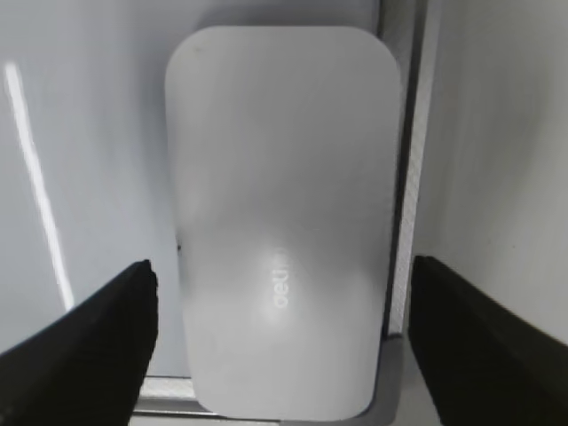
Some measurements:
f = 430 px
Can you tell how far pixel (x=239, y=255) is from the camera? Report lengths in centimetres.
13.1 cm

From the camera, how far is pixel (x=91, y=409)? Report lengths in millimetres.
82 mm

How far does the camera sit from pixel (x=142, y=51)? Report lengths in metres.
0.154 m

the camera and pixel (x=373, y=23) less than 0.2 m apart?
Yes

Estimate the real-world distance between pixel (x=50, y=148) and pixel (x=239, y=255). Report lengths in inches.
3.6 in

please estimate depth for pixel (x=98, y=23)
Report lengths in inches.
6.0 in

